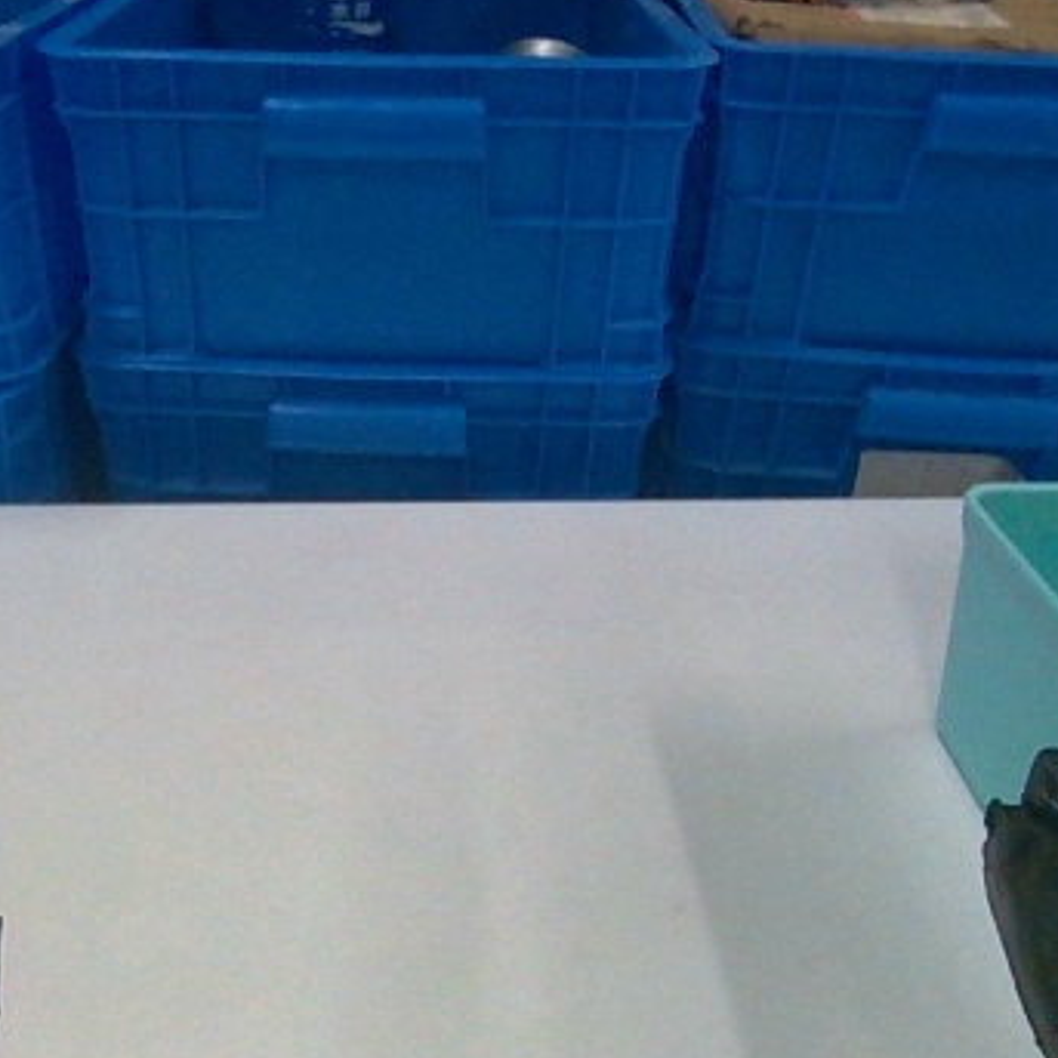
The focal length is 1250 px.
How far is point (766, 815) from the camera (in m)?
0.44
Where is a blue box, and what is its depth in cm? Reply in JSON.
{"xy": [309, 433], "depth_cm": 64.4}
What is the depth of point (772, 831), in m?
0.43
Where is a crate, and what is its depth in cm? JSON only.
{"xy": [424, 202], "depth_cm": 59.4}
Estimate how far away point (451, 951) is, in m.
0.39
